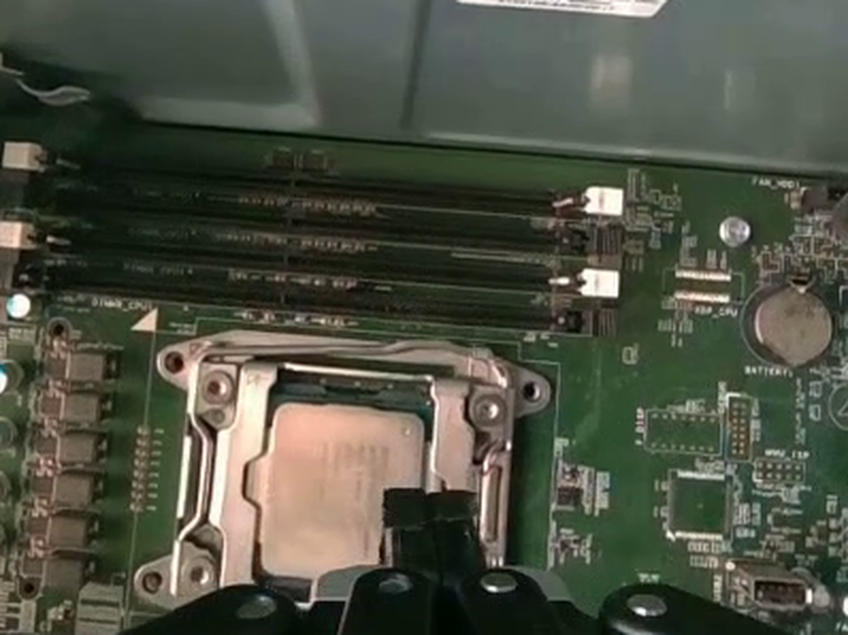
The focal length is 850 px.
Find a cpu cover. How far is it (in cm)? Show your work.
Position in the image: (214, 457)
Edge pixels: (182, 467), (508, 487)
Size in the image = √((508 - 182)² + (487 - 467)²) = 327 px
Physical size ≈ 8.3 cm
Depth = focal length × physical size / size in the image = 850 × 8.3 / 327 = 21.6 cm
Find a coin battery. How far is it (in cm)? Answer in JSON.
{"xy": [789, 318], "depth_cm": 21.8}
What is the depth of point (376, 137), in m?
0.228
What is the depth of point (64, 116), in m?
0.227
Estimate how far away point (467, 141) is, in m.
0.226
